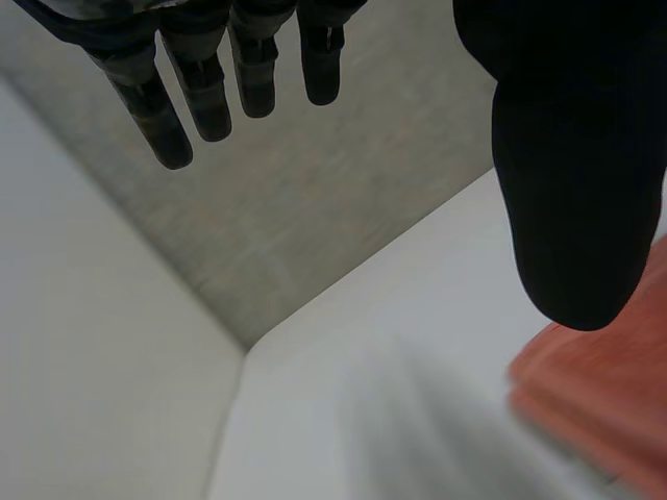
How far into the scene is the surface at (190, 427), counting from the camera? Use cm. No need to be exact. 45 cm.
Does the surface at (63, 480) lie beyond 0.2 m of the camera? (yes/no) Yes.
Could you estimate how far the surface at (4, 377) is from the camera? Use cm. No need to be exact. 31 cm.
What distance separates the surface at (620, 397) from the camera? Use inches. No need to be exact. 9 in.
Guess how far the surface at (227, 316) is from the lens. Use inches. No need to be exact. 28 in.
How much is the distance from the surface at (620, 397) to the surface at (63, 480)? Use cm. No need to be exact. 37 cm.
